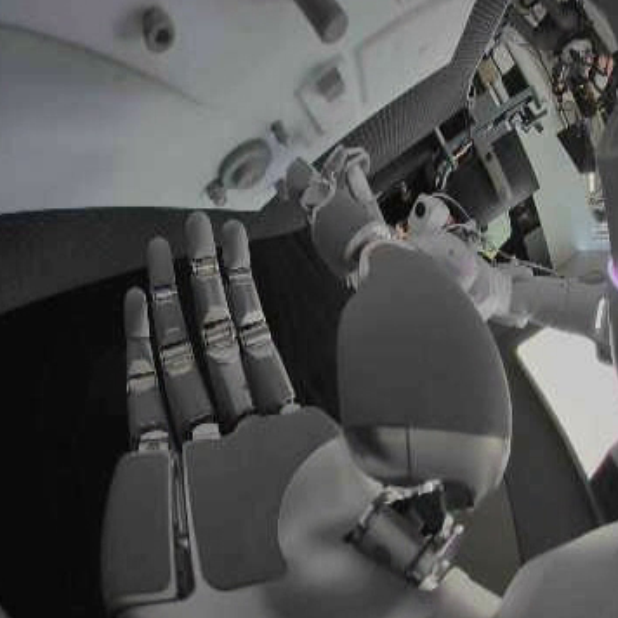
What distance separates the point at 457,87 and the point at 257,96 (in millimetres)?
476

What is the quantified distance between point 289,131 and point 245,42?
128 millimetres

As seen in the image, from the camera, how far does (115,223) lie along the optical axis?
173 millimetres

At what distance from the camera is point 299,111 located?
204 millimetres

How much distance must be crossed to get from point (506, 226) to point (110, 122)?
233.2 cm

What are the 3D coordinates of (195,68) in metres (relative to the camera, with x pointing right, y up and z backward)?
(-0.068, 0.113, -0.099)

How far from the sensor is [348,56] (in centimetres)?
15.8

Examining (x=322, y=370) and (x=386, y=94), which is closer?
(x=386, y=94)

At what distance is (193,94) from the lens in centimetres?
11.6

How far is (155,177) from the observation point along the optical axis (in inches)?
6.38

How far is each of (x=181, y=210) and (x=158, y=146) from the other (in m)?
0.11

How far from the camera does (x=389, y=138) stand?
0.45 m

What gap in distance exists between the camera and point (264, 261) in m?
1.15

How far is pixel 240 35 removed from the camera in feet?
0.32

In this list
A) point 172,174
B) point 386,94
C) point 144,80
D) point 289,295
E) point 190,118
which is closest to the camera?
point 144,80

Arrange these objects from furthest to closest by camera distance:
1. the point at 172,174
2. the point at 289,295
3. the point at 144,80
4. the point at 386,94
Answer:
the point at 289,295
the point at 386,94
the point at 172,174
the point at 144,80

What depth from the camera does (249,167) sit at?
21.1 cm

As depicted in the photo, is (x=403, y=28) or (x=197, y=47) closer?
(x=197, y=47)

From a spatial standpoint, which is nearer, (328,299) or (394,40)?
(394,40)

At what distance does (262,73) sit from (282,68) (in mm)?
17

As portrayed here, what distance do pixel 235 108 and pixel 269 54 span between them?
4.7 centimetres

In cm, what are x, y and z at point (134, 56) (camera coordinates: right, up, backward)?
(-8.8, 9.9, -6.8)

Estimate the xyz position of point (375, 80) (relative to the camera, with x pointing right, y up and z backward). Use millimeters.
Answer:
(81, 210, -214)
